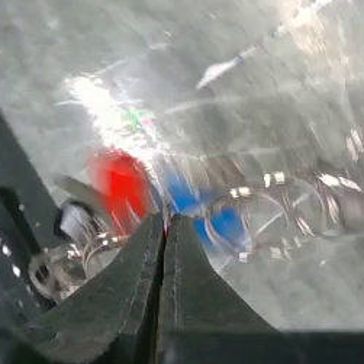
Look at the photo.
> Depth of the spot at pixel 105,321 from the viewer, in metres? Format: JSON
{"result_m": 0.082}
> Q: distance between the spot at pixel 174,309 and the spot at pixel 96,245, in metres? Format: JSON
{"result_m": 0.234}
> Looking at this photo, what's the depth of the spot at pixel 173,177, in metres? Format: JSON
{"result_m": 0.308}
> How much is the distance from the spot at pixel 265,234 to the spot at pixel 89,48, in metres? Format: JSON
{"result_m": 0.142}
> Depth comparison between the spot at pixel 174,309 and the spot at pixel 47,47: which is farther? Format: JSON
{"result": "spot at pixel 47,47"}
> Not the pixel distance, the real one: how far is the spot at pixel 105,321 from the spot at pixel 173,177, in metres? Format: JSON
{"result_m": 0.227}
